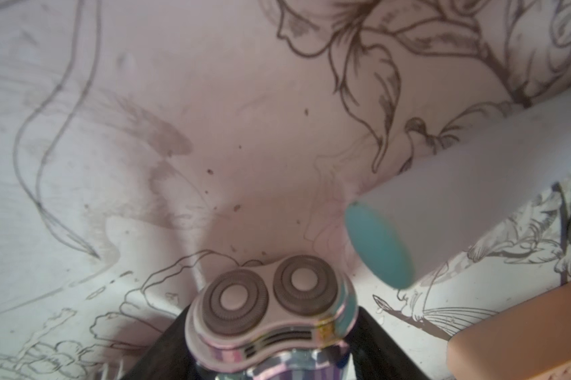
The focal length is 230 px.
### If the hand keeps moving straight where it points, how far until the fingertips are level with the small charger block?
0.015 meters.

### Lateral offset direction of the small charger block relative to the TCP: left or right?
Right.

